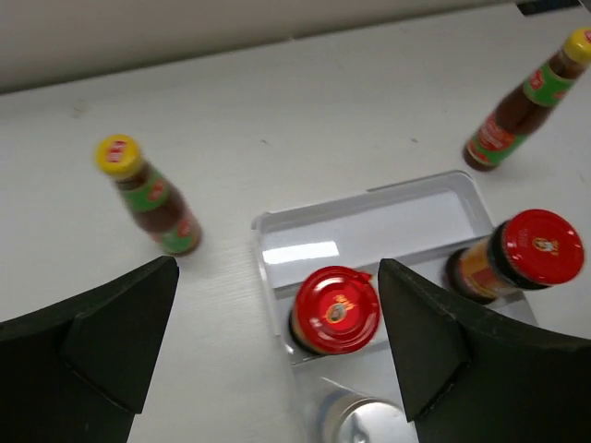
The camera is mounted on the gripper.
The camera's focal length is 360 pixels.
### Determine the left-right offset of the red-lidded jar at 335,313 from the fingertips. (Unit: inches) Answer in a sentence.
The left-right offset of the red-lidded jar at 335,313 with respect to the end effector is 1.6 inches right.

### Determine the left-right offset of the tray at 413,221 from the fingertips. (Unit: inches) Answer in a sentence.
The left-right offset of the tray with respect to the end effector is 6.2 inches right.

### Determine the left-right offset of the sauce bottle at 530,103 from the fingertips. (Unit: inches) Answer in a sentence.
The left-right offset of the sauce bottle at 530,103 with respect to the end effector is 10.1 inches right.

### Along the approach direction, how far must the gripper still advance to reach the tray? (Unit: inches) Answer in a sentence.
The tray lies ahead of the gripper tips, along the gripper axis, by 8.1 inches.

